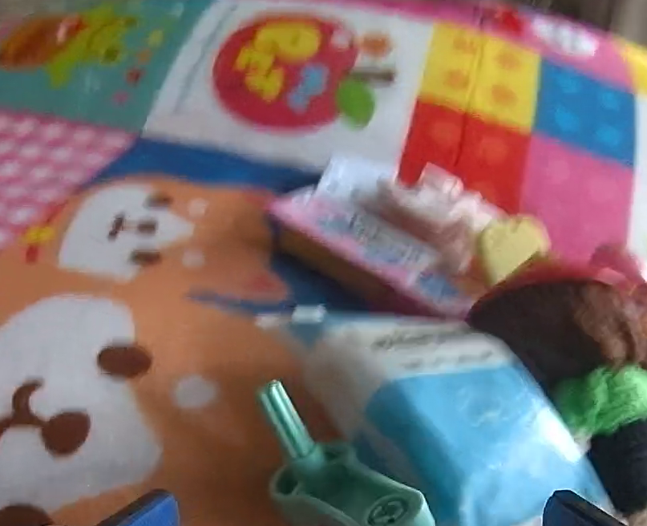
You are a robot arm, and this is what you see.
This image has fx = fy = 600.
closer to viewer pixel (531, 64) vs pixel (36, 255): pixel (36, 255)
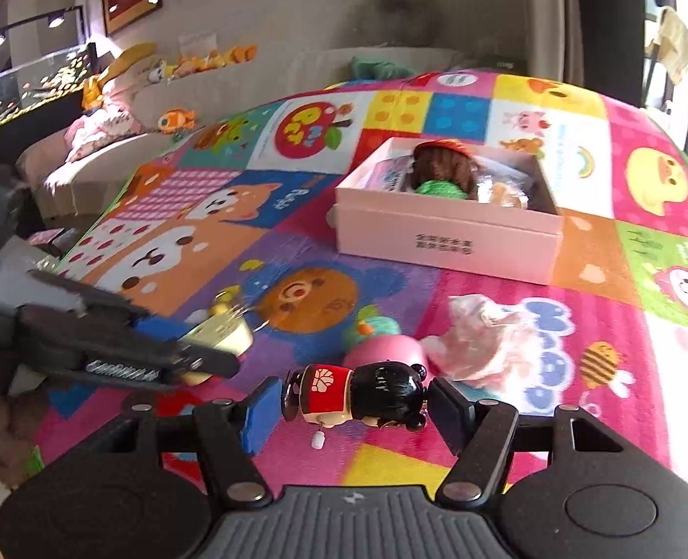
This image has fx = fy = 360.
closer to viewer pixel (610, 133) vs pixel (199, 337): pixel (199, 337)
